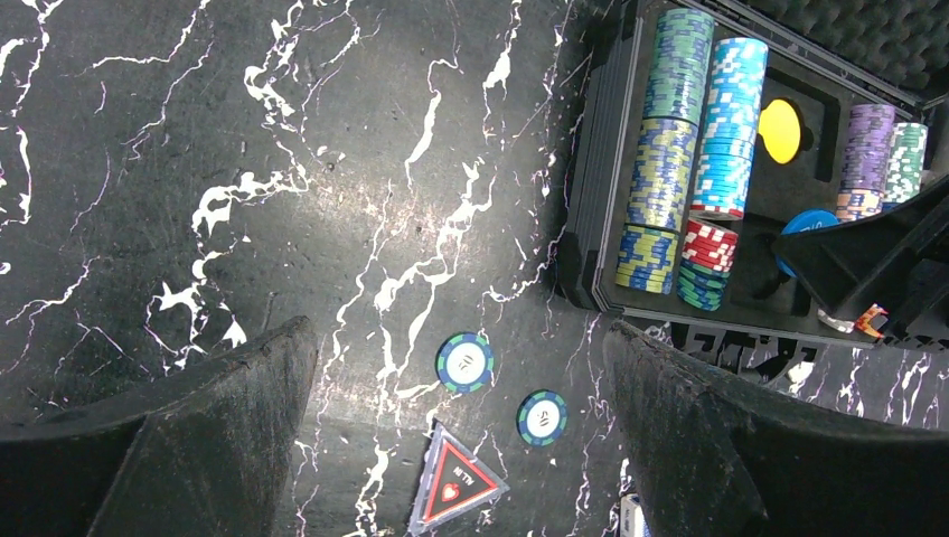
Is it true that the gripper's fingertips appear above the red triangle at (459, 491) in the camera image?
yes
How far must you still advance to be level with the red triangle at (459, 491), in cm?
1.0 cm
